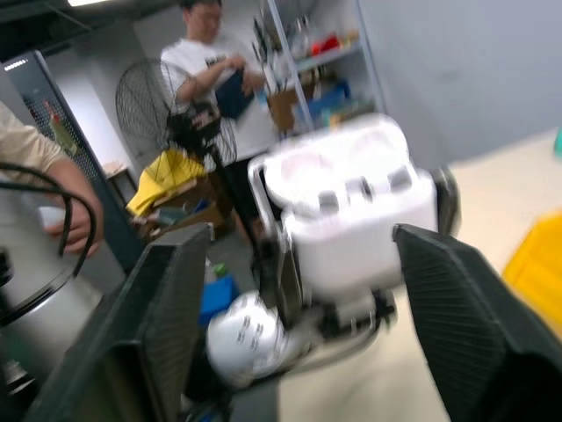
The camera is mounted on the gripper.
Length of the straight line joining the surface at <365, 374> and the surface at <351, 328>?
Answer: Around 7.6 cm.
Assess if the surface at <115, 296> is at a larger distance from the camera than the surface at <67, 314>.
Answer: No.
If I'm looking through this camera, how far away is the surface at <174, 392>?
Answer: Around 7.1 cm.
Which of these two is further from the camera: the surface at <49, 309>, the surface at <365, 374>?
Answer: The surface at <365, 374>.
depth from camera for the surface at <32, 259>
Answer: Around 24.6 cm.
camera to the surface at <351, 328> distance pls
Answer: Around 26.2 cm.
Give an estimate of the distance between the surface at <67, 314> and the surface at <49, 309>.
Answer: Around 1.4 cm.
